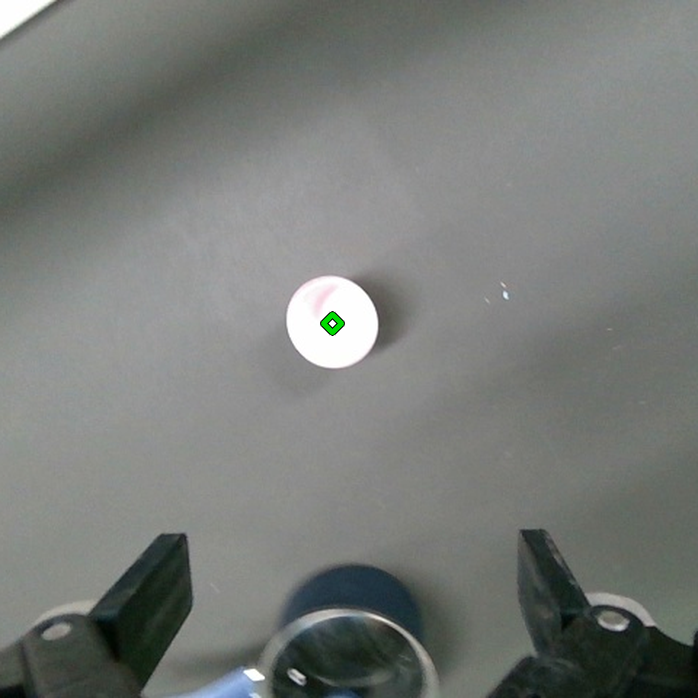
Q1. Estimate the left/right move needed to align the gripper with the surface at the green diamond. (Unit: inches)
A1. left: 2 inches

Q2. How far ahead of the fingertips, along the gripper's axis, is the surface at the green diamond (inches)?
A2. about 15 inches

